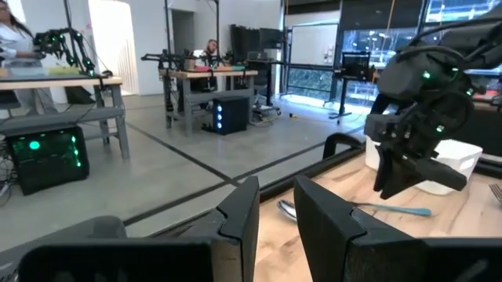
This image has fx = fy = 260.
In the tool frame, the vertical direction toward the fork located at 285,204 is down.
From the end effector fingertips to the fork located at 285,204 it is 12 inches.
